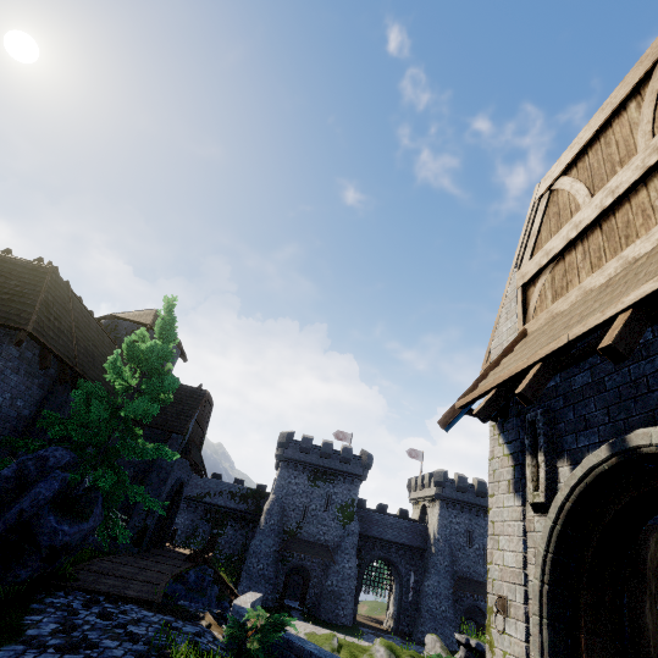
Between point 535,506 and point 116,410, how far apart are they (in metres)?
14.2

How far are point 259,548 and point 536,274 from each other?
1755 inches

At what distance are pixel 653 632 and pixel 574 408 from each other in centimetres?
231

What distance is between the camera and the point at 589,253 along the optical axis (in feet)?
17.8

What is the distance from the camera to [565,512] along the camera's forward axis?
434cm

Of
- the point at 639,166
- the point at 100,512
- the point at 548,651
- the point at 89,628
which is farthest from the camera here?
the point at 100,512

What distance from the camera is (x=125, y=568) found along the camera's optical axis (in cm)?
1559

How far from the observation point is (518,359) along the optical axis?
212 inches

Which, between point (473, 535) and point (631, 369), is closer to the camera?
point (631, 369)

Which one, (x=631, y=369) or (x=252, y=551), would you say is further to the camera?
(x=252, y=551)

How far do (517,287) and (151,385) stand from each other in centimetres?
1271

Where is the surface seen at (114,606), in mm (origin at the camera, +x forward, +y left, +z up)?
(10429, 5418, -7002)

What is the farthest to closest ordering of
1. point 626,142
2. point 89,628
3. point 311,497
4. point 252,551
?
point 311,497, point 252,551, point 89,628, point 626,142

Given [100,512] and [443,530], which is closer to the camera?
[100,512]

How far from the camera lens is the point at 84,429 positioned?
40.3 ft

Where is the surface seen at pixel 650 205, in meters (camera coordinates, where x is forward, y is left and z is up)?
(4.51, -3.89, 1.49)

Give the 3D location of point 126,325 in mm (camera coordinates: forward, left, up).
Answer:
(25400, 12827, 281)

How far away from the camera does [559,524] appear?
4388 millimetres

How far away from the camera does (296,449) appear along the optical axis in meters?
47.8

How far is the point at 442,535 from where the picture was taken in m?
46.4

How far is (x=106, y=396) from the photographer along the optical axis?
1422cm

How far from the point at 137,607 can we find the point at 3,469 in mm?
5261

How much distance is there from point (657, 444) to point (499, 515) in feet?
10.0
